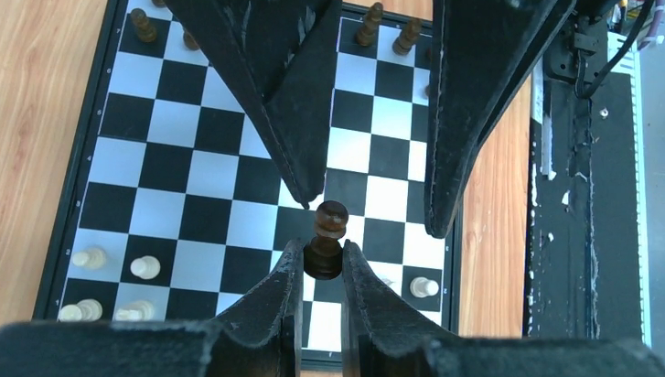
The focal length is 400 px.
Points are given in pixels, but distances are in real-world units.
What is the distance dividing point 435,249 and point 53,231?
0.962 feet

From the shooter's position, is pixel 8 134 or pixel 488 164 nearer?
pixel 8 134

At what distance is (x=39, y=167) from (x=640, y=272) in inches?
21.61

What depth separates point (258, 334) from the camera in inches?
2.67

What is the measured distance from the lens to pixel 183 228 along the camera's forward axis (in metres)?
0.296

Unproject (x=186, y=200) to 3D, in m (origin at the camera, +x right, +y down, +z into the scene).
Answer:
(-0.112, 0.010, 0.301)

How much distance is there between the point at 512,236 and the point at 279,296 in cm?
33.4

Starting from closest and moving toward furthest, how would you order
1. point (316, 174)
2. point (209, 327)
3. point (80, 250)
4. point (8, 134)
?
point (209, 327), point (316, 174), point (80, 250), point (8, 134)

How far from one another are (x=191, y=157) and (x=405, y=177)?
0.578 feet

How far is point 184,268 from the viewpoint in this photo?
0.290 m

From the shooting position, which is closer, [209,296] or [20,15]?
[209,296]

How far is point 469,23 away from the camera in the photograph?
0.233ft

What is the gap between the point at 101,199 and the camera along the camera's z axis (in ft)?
0.953

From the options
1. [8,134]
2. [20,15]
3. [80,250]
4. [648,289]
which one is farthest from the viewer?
[648,289]

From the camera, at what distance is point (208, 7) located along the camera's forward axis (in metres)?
0.087

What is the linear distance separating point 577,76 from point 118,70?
441 mm

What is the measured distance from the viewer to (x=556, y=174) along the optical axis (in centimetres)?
39.6

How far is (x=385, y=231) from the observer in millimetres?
327

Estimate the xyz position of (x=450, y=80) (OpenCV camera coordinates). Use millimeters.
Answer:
(24, -22, 80)

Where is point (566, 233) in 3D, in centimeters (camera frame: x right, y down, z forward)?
(22.8, 4.4, 38.3)

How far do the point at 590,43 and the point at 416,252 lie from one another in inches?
12.15

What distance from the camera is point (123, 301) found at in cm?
27.9

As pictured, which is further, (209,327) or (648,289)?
(648,289)
